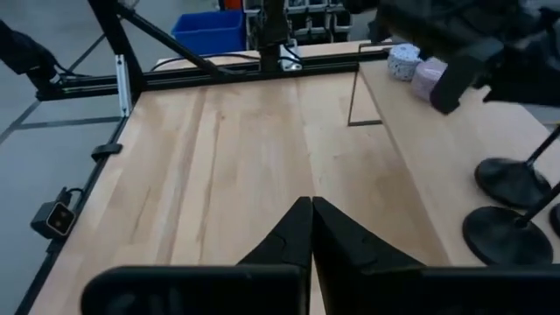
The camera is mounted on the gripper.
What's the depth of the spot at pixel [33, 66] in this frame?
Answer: approximately 0.712 metres
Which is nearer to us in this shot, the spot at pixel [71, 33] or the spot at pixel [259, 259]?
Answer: the spot at pixel [259, 259]
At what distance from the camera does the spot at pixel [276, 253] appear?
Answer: approximately 0.063 metres
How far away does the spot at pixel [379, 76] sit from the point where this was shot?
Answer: approximately 0.476 metres
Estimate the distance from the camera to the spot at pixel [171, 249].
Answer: approximately 0.438 metres
